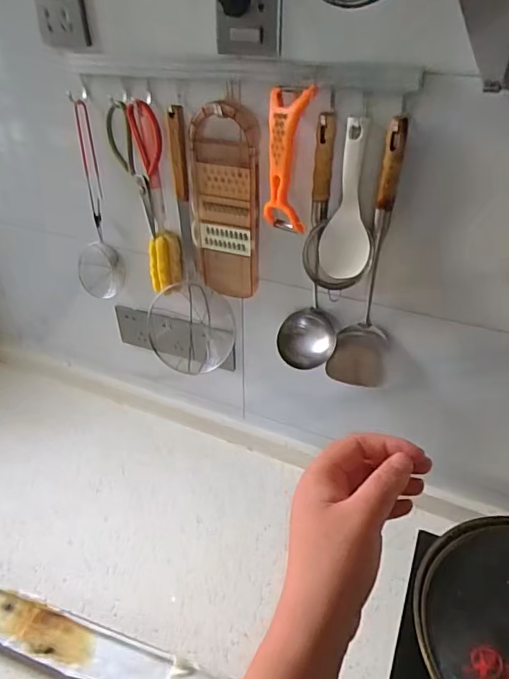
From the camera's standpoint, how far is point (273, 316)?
0.930 meters

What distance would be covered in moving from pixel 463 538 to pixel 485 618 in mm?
92

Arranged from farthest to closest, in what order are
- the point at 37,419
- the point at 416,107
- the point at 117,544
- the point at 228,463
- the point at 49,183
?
the point at 49,183
the point at 37,419
the point at 228,463
the point at 117,544
the point at 416,107

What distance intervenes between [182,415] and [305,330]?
41.1 cm

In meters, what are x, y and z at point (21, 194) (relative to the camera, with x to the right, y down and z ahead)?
(-0.745, -0.464, 1.545)

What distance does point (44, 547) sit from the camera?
81.2cm

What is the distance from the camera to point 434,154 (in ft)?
1.975

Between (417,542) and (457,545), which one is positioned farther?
(417,542)

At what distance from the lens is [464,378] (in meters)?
0.840

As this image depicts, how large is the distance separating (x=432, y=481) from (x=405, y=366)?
20.6 cm

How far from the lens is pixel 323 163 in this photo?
24.44 inches

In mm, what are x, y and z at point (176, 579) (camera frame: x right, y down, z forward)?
(-124, 384, 775)

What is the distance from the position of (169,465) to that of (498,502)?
598 mm

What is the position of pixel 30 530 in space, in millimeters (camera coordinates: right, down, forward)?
(-385, 329, 833)

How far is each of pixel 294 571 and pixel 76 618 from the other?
570mm

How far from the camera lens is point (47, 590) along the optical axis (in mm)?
761

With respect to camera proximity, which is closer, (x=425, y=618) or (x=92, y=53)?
(x=425, y=618)

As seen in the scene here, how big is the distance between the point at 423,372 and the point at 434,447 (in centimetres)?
13.2

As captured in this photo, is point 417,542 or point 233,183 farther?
point 417,542

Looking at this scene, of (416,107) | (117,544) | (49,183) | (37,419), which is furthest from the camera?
(49,183)

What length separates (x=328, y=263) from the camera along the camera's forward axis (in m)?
0.668

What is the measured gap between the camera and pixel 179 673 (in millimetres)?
655

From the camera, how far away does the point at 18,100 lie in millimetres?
1526
